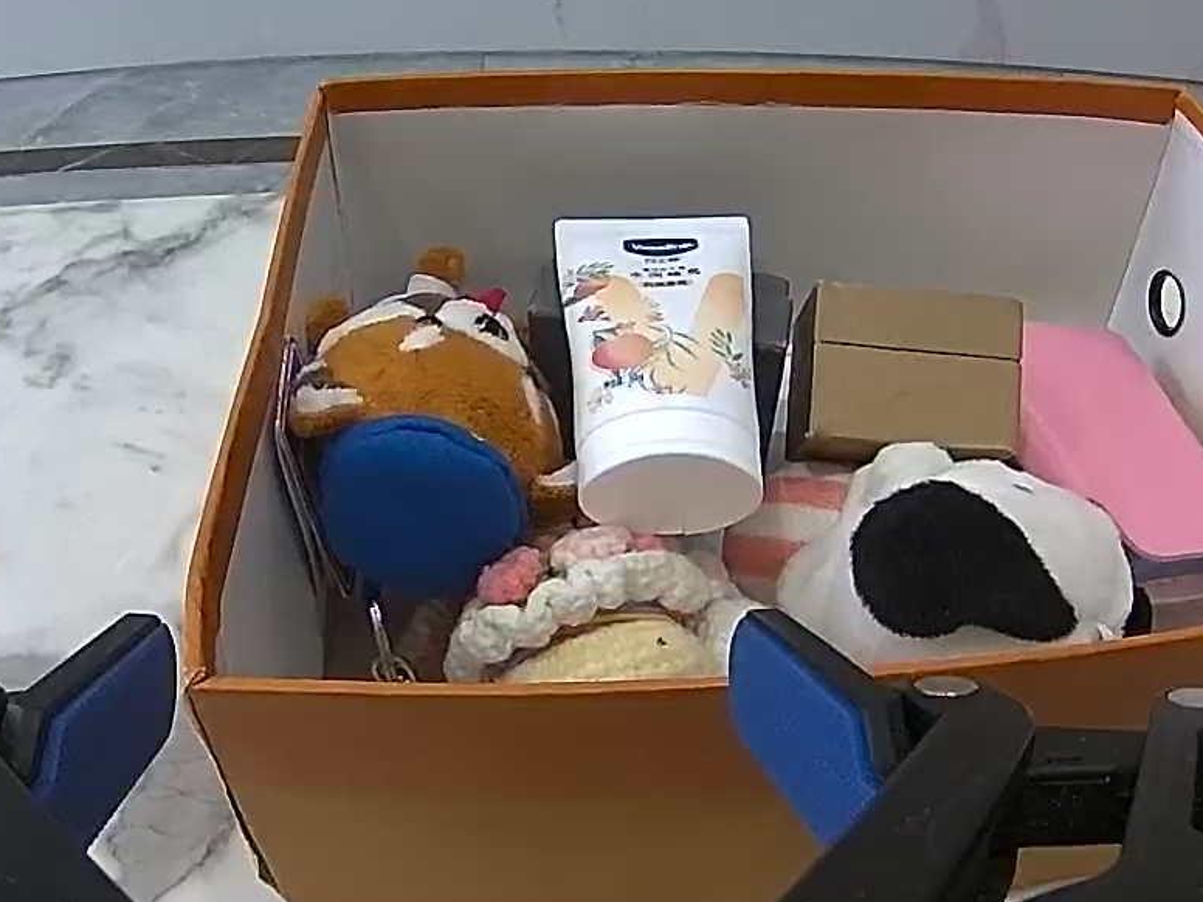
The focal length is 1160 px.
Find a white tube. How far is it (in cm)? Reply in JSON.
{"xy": [653, 361], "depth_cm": 27.3}
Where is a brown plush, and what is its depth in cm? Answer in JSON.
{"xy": [436, 361], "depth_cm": 26.9}
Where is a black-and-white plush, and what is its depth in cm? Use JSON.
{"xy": [965, 563], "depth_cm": 22.9}
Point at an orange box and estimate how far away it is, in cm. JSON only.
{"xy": [608, 794], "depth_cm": 20.9}
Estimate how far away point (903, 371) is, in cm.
28.5
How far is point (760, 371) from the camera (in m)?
0.310
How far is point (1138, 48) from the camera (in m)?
1.353
